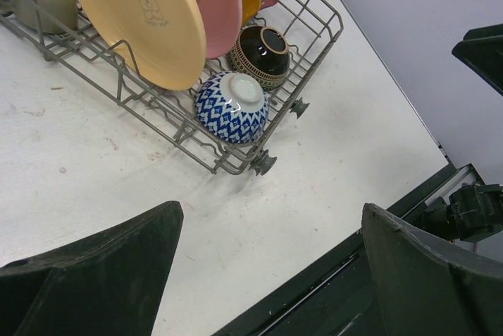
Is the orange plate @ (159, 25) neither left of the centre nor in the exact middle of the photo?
no
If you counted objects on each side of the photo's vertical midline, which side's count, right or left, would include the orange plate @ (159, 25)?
left
